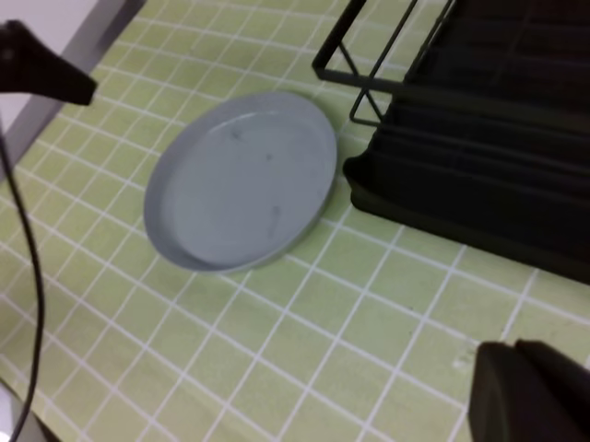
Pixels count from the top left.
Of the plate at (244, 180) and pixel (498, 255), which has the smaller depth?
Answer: pixel (498, 255)
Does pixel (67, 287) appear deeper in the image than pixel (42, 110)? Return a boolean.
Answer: false
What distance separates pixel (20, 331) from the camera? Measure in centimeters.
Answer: 52.5
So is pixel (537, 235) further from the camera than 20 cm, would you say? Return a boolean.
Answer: true
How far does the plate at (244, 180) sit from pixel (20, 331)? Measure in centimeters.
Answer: 25.3
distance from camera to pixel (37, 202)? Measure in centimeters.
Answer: 60.3
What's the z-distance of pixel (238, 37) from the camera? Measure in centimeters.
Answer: 59.0
